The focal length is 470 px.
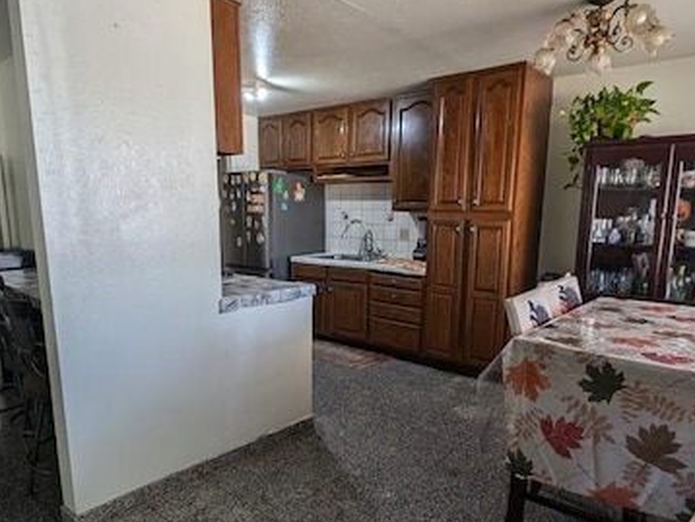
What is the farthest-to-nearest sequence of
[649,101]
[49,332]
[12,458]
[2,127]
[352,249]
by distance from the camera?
[352,249] → [2,127] → [649,101] → [12,458] → [49,332]

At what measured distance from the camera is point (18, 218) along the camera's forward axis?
4.01 metres

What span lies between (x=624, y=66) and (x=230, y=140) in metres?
2.82

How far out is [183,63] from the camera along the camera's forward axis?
211 cm

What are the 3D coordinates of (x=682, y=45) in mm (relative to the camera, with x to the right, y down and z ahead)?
(2064, -1305, 2946)

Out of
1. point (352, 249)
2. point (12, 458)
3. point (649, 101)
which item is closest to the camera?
point (12, 458)

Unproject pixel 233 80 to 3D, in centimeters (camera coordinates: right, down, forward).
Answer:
(-57, -90, 253)

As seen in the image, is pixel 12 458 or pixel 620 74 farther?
pixel 620 74

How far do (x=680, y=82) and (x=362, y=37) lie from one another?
216cm

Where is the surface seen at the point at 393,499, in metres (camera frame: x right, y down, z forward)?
(0.21, 1.09, 2.05)

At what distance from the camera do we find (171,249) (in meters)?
2.12

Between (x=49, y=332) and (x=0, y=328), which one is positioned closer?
(x=49, y=332)

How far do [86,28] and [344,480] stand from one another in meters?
2.15

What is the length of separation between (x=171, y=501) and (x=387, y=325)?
96.6 inches

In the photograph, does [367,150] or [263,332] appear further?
[367,150]

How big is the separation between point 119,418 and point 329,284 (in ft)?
9.11

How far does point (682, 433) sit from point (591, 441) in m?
0.25

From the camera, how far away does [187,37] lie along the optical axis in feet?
6.98

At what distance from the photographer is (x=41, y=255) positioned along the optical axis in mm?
1774

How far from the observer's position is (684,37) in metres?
2.82

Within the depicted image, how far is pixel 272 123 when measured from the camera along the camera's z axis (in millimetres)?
5195

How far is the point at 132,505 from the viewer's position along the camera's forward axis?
2008 millimetres

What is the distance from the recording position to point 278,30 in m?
2.90
